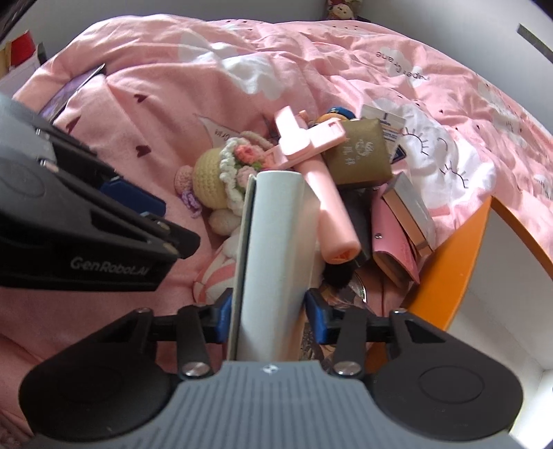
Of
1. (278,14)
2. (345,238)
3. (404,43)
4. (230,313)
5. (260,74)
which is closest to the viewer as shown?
(230,313)

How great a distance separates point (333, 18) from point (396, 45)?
1.526 meters

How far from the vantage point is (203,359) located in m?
0.060

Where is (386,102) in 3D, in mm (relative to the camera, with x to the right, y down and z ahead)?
(184, -208, 350)

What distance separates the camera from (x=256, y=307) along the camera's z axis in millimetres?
104

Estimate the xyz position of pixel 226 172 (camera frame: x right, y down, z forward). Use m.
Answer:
(-0.032, -0.043, 0.181)

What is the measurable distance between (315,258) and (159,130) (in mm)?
158

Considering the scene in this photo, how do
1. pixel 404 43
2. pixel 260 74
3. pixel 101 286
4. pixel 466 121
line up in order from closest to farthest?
pixel 101 286 → pixel 260 74 → pixel 466 121 → pixel 404 43

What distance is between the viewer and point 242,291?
109 mm

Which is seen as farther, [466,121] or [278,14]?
[278,14]

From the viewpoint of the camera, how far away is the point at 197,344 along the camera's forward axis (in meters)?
0.067

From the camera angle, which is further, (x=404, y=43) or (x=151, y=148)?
(x=404, y=43)

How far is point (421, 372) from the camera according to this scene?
49 mm

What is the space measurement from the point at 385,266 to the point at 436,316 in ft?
0.277

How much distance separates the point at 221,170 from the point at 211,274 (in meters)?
0.075

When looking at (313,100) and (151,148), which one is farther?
(313,100)

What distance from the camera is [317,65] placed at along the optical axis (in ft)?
1.297

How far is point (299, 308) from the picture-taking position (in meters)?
0.120

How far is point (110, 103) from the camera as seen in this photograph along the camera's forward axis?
15.0 cm

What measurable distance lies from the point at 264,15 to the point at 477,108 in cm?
148.1

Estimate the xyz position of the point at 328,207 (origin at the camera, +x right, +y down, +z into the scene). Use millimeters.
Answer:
(41, -18, 183)

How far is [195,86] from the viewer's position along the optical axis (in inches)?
7.91

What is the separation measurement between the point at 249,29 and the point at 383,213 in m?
0.484
